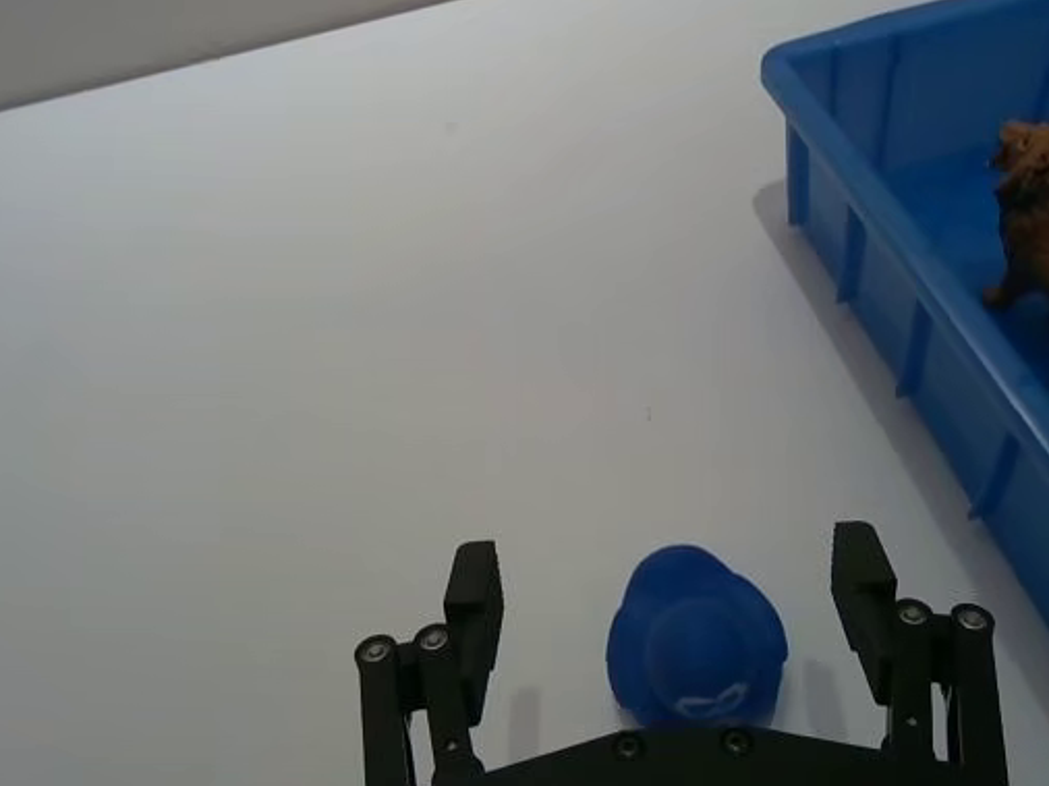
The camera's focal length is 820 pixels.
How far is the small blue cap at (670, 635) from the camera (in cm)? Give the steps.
True span ≈ 4.4 cm
Endpoints: (608, 635), (784, 635)
Span in the image = 784 − 608 = 176 px
Depth = focal length × true span / span in the image = 820 × 4.4 / 176 = 20.5 cm
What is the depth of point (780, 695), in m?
0.218
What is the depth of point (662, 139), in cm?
37.9
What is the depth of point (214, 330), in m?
0.323
